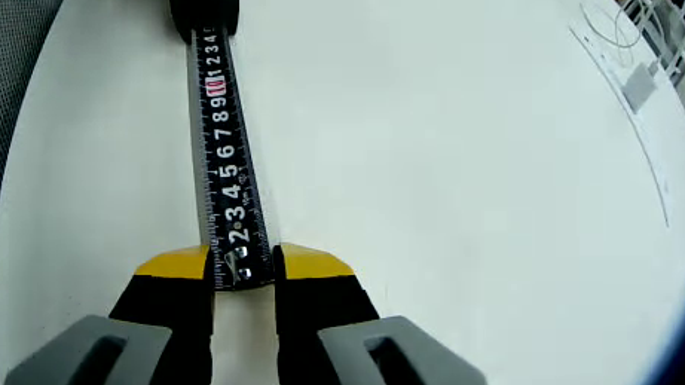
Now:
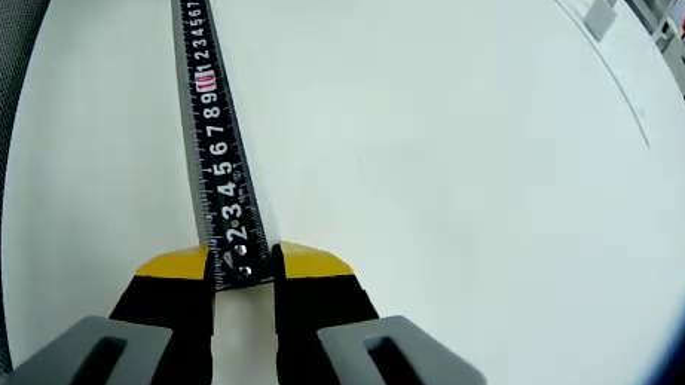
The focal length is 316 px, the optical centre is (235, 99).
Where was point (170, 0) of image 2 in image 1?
[183, 74]
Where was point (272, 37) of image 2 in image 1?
[312, 146]
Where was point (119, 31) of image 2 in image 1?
[119, 114]
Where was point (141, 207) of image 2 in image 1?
hidden
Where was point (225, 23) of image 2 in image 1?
[252, 117]
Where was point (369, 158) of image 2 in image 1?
[410, 310]
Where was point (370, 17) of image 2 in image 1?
[427, 113]
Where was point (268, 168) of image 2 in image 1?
hidden
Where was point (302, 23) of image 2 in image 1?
[348, 123]
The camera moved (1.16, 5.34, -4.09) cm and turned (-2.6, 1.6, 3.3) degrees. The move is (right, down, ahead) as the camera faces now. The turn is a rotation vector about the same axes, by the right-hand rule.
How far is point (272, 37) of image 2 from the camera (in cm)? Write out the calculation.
In image 1: (312, 146)
Lens distortion: small
Corrected for the turn = (312, 146) rotated by (2.6, -1.6, -3.3) degrees = (304, 127)
Parallax in y = 127 - 37 = 90 px
Pixels from centre = 127 - 99 = 28 px
Depth = (focal length * move down - pixels from centre * move ahead) / parallax = (316 * 5.34 - 28 * (-4.09)) / 90 = (1687.44 - (-114.52)) / 90 = 1801.96 / 90 = 20.0 cm
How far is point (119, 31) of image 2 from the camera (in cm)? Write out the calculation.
In image 1: (119, 114)
Lens distortion: too large to triangulate
Estimated depth ≈ 21.2 cm
